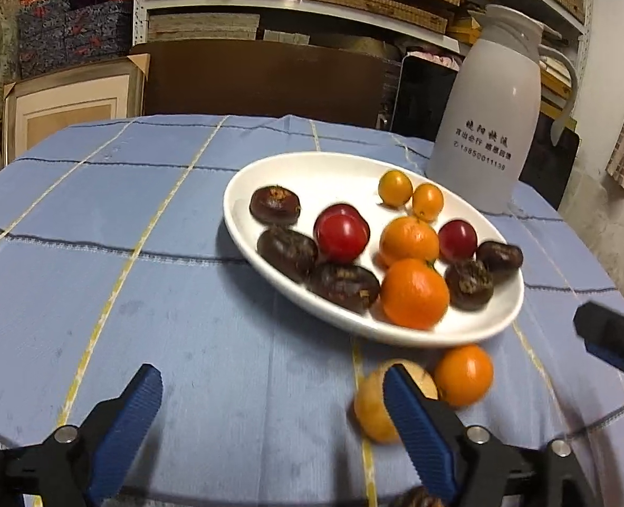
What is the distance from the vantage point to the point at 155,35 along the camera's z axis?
2.872ft

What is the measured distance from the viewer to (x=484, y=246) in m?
0.243

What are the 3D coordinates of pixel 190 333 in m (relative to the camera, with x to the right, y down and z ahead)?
(-0.071, 0.046, 0.177)

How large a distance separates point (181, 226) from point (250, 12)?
1.070 meters

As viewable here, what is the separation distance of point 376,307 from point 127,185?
0.278m

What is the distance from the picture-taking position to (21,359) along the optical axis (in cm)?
12.8

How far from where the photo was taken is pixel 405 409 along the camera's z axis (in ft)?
0.308

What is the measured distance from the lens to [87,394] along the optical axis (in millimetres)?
129

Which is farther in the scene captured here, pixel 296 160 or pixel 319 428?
pixel 296 160

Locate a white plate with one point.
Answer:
(319,180)

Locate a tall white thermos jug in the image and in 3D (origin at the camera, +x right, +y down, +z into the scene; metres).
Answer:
[493, 111], at (0.239, -0.187, 0.345)

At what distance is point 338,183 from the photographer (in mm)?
346

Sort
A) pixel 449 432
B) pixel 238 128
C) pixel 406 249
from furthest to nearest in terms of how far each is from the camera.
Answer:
pixel 238 128, pixel 406 249, pixel 449 432

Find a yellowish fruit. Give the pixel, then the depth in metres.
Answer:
(374, 409), 0.137 metres

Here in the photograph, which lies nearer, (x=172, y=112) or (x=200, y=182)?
(x=200, y=182)

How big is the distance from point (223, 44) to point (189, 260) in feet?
3.336

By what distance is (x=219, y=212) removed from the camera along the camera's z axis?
0.283m

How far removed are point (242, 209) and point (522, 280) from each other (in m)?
0.236

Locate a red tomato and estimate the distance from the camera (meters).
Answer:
[341, 238], 0.196 meters

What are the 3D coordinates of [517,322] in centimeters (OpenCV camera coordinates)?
(18.5, 5.5, 24.2)

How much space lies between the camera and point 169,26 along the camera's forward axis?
0.868 meters

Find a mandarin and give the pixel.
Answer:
[464,375]
